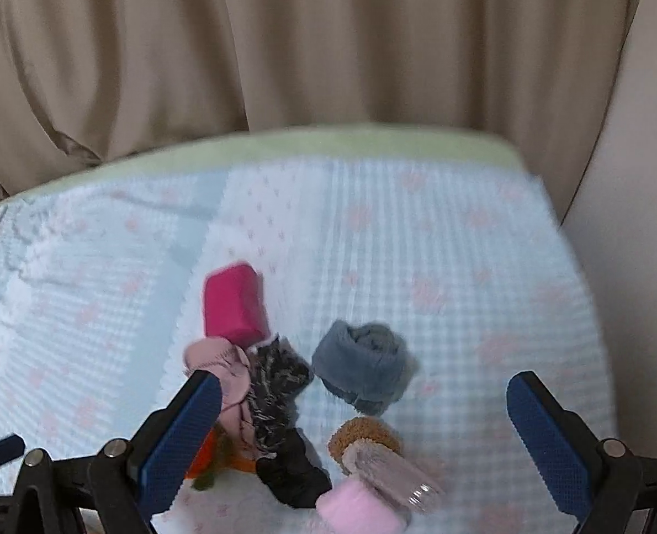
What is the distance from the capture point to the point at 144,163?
28.26 inches

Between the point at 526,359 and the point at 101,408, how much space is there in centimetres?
54.7

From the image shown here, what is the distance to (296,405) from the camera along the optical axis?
341 mm

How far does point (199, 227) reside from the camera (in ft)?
1.738

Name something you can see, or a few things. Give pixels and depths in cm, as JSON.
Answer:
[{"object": "rolled grey-blue sock", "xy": [364, 363], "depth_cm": 29.8}, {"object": "beige curtain", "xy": [306, 22], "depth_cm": 53.3}, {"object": "light pink roll", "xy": [360, 512], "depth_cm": 23.2}]

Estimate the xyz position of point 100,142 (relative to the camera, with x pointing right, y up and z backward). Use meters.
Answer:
(-0.629, 0.338, -0.724)

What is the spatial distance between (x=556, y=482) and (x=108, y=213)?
0.786 meters

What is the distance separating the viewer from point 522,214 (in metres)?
0.456

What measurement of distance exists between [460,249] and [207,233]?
0.382 metres

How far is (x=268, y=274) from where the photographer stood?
1.484 ft

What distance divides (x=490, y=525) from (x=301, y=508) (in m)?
0.187

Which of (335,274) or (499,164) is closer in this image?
(335,274)

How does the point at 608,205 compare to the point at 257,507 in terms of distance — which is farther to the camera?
the point at 608,205

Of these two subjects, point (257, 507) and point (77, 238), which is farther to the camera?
point (77, 238)

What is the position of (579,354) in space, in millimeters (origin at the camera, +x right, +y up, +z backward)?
(290, -101, -305)

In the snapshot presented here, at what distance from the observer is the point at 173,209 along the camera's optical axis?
0.570 m

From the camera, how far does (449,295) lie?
0.394 m

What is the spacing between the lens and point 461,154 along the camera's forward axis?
570 mm
